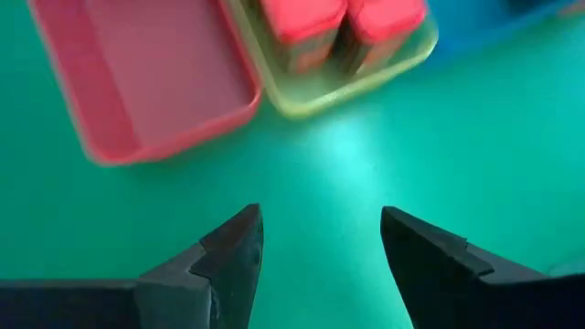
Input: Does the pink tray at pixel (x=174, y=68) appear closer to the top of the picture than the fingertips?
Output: Yes.
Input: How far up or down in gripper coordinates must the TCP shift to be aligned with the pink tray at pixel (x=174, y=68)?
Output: 4.4 cm up.
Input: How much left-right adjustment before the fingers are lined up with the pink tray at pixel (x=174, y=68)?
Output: 12.4 cm left.
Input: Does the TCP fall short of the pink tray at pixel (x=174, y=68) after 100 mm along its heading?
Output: Yes.
